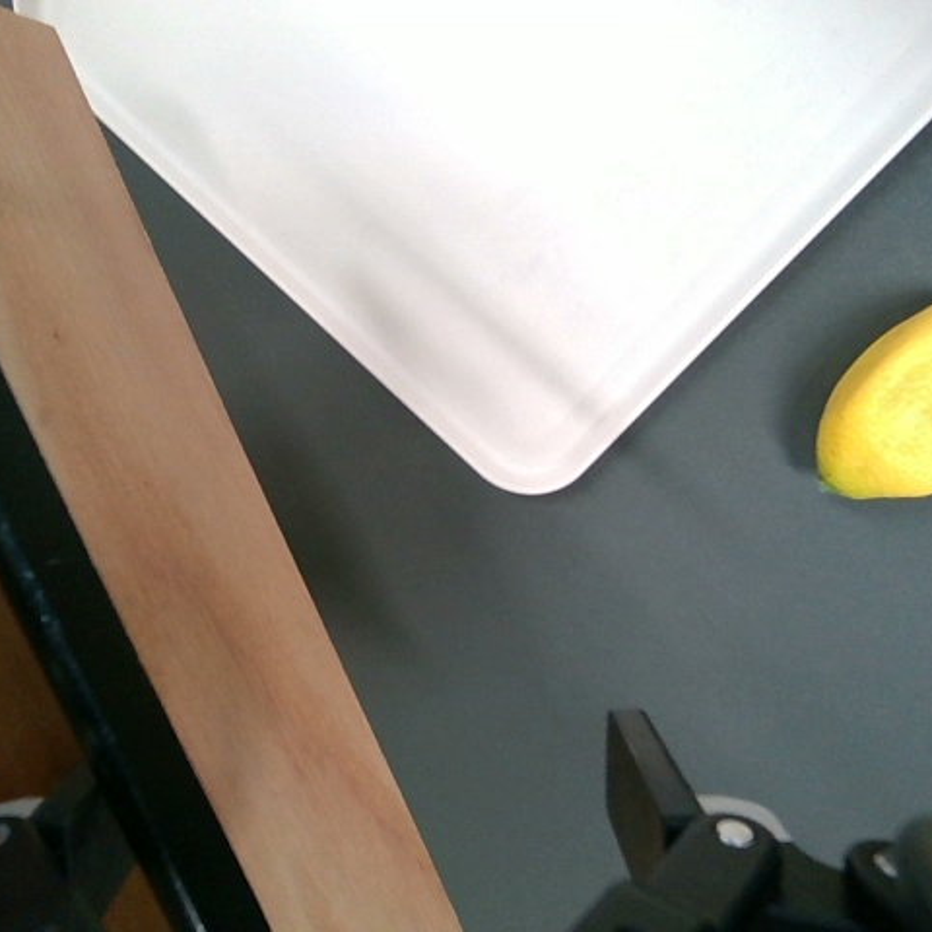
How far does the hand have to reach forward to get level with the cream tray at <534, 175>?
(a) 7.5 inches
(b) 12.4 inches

(a)

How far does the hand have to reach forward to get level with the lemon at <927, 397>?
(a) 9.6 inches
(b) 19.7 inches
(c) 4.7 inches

(c)

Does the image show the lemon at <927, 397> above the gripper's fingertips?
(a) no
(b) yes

(b)

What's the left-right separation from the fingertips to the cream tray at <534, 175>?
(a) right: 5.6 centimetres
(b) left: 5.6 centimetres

(a)

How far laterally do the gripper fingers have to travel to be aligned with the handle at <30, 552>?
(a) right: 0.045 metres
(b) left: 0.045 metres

(b)

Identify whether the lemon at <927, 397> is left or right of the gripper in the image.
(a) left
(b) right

(b)

